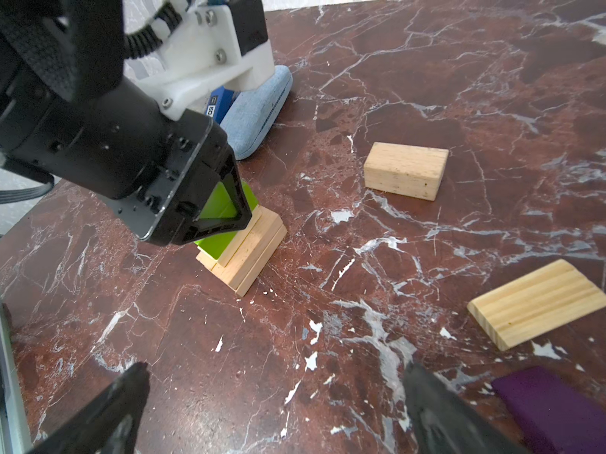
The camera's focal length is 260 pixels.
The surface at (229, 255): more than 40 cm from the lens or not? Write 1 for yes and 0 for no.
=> 0
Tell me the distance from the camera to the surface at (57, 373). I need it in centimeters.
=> 24.5 cm
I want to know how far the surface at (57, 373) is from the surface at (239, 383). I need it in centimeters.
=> 22.1 cm
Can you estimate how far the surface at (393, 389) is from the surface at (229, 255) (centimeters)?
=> 15.3 cm
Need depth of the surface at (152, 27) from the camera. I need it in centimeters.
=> 11.6 cm
